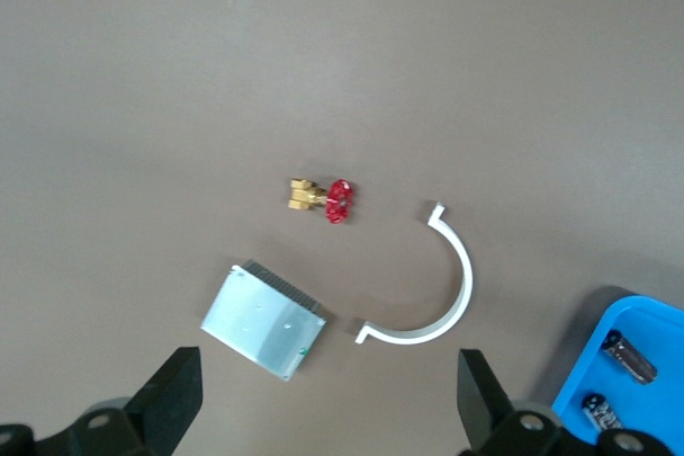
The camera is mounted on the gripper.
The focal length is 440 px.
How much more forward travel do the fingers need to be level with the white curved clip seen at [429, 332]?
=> 35.5 centimetres.
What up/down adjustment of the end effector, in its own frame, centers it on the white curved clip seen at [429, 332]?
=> Down 12.1 centimetres.
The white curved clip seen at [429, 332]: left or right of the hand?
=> Right.
